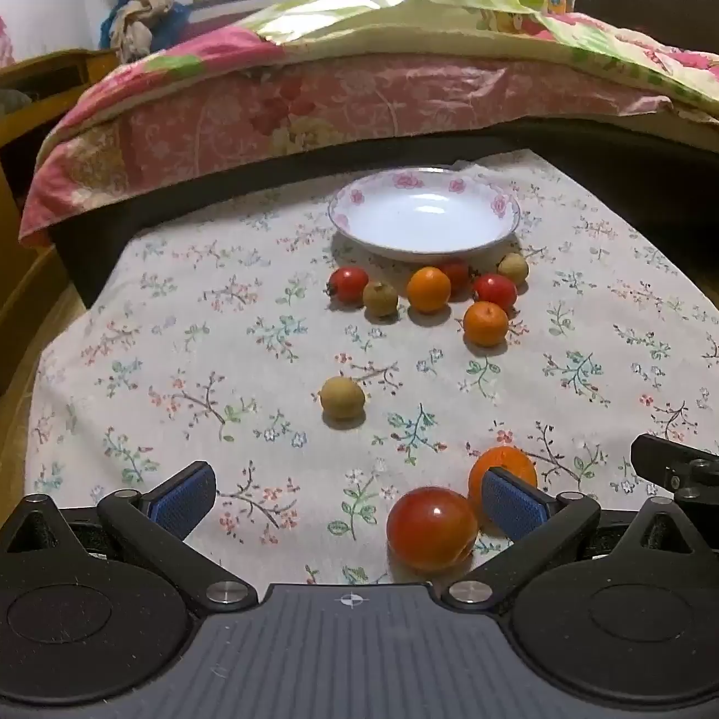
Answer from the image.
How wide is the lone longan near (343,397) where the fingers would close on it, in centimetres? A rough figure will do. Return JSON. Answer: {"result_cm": 3}
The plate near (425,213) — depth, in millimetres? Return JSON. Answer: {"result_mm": 395}
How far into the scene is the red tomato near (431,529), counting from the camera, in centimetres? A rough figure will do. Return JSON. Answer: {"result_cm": 16}
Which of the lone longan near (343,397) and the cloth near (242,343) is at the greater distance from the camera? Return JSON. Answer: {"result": "cloth"}
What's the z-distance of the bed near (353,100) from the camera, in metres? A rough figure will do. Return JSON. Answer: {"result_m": 0.41}
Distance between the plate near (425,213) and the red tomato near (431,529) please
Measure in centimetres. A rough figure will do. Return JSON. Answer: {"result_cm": 33}
